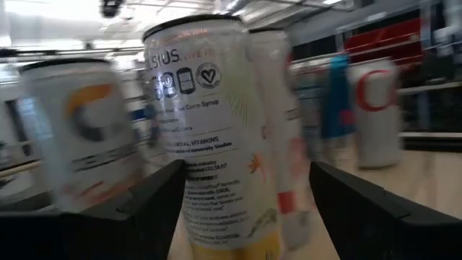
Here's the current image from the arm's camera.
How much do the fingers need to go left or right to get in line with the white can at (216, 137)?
left: 1.7 centimetres

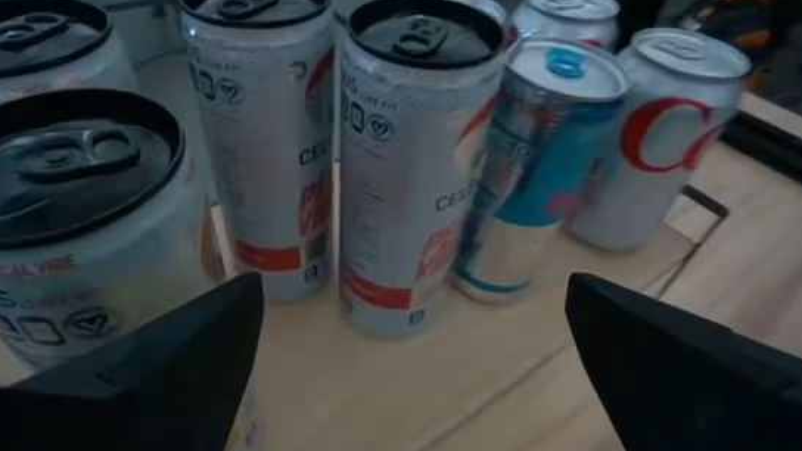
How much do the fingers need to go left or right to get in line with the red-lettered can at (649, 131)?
right: 12.7 centimetres

